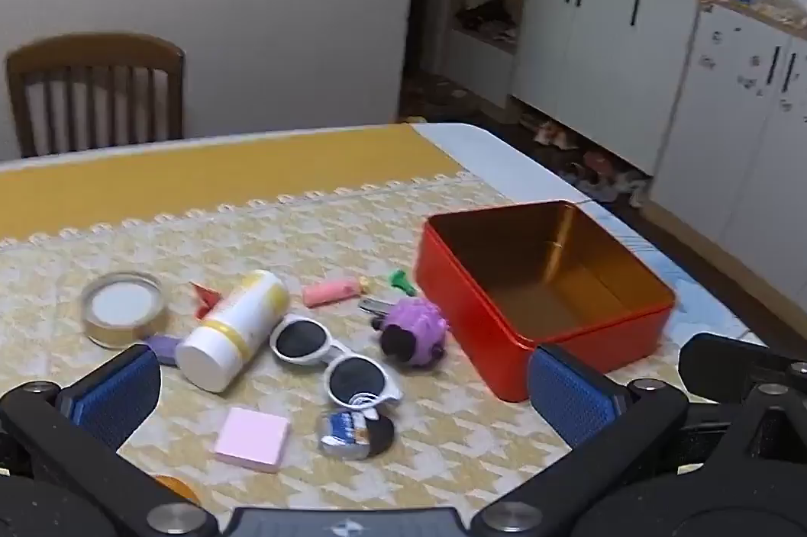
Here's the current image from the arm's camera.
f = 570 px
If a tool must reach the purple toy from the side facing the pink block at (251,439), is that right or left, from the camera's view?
left
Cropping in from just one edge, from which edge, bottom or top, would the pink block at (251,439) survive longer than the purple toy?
top
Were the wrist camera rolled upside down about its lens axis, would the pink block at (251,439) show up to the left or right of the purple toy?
right
